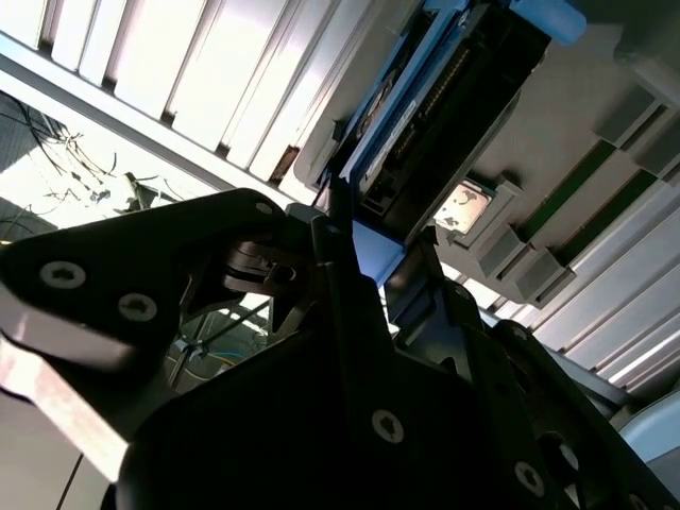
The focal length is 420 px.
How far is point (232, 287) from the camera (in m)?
0.103
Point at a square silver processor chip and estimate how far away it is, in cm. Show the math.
Position in the image: (465, 204)
Edges: (447, 229), (478, 187)
Size in the image = √((478 - 447)² + (229 - 187)²) = 52 px
Real size ≈ 3.3 cm
Distance from the camera = focal length · real size / size in the image = 420 · 3.3 / 52 = 26.7 cm
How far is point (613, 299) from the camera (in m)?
0.326
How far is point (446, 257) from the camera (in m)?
0.301
